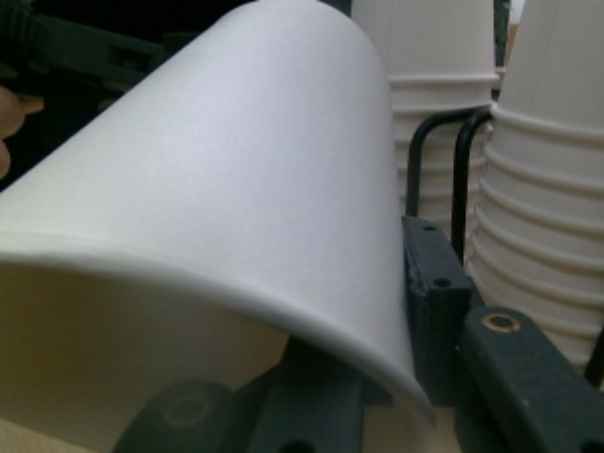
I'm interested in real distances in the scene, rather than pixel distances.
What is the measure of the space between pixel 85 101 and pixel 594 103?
19.3 centimetres

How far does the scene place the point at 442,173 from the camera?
0.714 ft

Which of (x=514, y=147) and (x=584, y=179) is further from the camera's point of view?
(x=514, y=147)

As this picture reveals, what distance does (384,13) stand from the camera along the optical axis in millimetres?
206

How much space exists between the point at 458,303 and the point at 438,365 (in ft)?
0.037

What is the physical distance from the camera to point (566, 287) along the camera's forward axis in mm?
150

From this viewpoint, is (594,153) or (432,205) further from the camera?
(432,205)

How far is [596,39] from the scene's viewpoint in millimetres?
127

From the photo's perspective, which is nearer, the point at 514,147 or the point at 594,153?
the point at 594,153

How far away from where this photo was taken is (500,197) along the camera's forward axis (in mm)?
165

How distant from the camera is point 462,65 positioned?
206 mm

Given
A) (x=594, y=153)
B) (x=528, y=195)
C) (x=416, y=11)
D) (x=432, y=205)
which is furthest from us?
(x=432, y=205)

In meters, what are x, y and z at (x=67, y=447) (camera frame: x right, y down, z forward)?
(-0.100, 0.095, 0.198)

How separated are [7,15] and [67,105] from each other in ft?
0.116

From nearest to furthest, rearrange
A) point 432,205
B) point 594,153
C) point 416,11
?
1. point 594,153
2. point 416,11
3. point 432,205

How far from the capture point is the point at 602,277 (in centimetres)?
14.2

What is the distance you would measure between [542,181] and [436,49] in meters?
0.090

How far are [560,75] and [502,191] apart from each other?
0.155ft

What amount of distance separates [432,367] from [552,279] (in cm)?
10.7

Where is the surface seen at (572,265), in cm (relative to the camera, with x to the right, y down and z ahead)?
(9.6, 1.4, 14.4)

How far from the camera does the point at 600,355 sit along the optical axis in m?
0.147

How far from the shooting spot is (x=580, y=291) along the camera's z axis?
0.483ft

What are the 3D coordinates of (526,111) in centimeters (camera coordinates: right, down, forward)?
(8.2, -4.2, 15.1)
